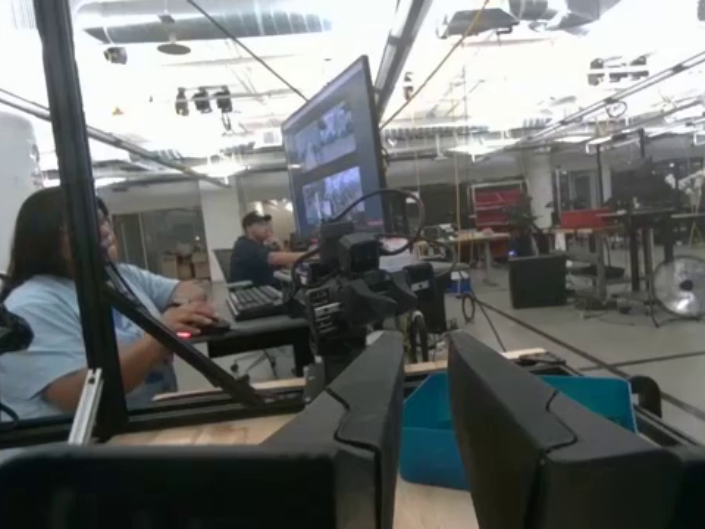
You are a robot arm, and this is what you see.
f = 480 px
Prompt: Distance from the spot at pixel x=536, y=441 to the spot at pixel x=68, y=200? In centimetres, please. Digits only.
Response: 82

Prompt: distance from camera to the spot at pixel x=536, y=441? In centimetres, please. Digits only.
Response: 6

Prompt: What distance is the spot at pixel x=410, y=131 from the camera at? In centimetres, please. Digits only.
Response: 426

Prompt: Which is the more distant of the spot at pixel x=68, y=200 and the spot at pixel x=121, y=96?
Response: spot at pixel x=121, y=96

Prompt: If you measured straight from the spot at pixel x=410, y=131 to the spot at pixel x=564, y=66 with a ruler, what would you get? In centimetres, please. Digits only.
Response: 147

Prompt: Compute the depth of the spot at pixel x=564, y=66 in camera coordinates. In centimetres, please. Digits only.
Response: 410

Prompt: Which sits in front relative to the camera, the spot at pixel x=21, y=62 or the spot at pixel x=171, y=122?
Response: spot at pixel x=21, y=62

